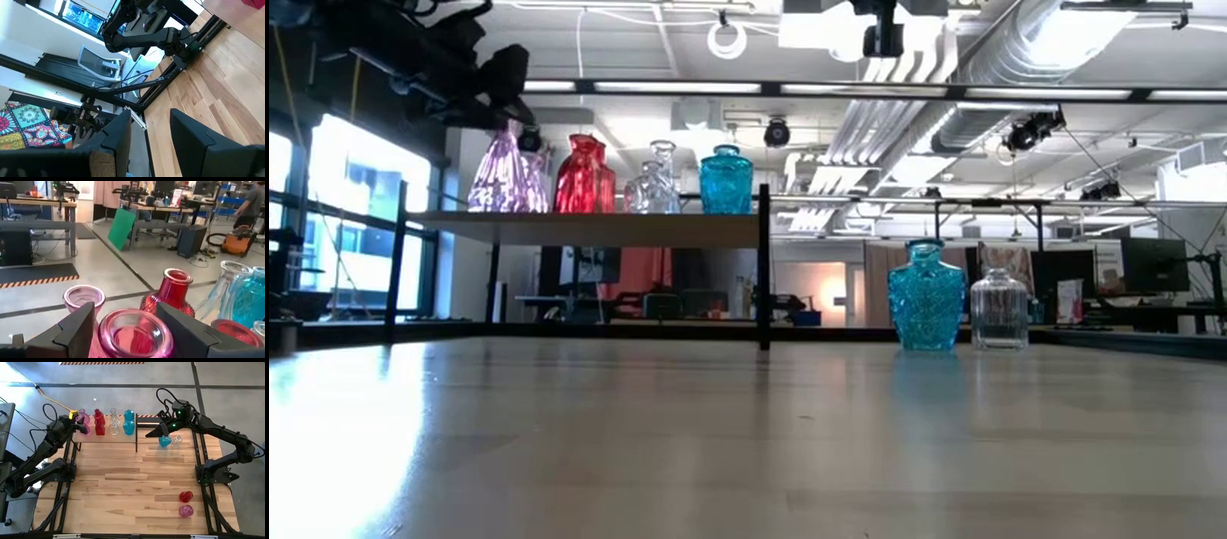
1. What side-to-side motion aligns the claw with the pink vase at (133, 338)? A rough figure will do. Say it as you would aloud.
Right by one millimetre.
2. How far should the fingers shift up or down, in the wrist frame, to be in line with the pink vase at (133, 338)? A rough figure will do. Say it as you would aloud.
Down by two millimetres.
